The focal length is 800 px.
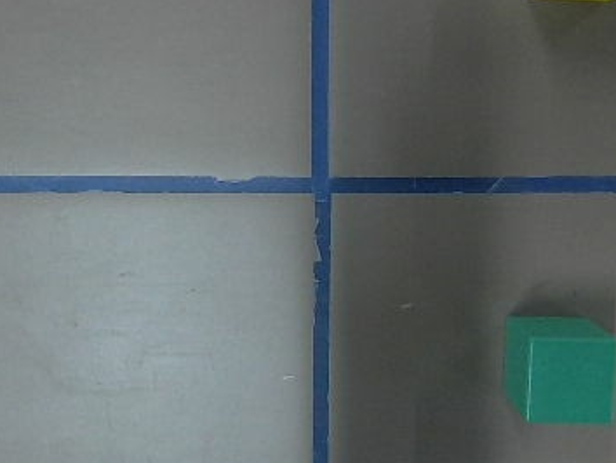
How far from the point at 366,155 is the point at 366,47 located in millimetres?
63

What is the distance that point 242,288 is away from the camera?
1.620 feet

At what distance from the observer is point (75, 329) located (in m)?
0.496

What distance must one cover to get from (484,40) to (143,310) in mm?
261

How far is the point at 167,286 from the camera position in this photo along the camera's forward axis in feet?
1.617

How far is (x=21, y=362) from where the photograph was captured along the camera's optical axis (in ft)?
1.635

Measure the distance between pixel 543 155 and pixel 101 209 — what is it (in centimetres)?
26.8

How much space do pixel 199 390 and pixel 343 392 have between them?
3.55 inches

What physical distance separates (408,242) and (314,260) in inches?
2.28

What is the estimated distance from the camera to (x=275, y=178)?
1.589 ft

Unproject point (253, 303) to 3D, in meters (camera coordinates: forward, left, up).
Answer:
(0.495, 0.034, -0.044)

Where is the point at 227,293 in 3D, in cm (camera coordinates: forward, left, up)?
(49.4, 5.0, -3.8)

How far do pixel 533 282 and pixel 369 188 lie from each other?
0.378ft

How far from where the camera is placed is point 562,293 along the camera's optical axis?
0.497 m

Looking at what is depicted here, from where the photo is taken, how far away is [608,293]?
1.634 ft

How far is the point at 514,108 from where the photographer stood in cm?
48.0

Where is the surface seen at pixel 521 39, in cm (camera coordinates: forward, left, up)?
(47.5, -12.5, 11.3)

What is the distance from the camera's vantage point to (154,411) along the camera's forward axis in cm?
50.5
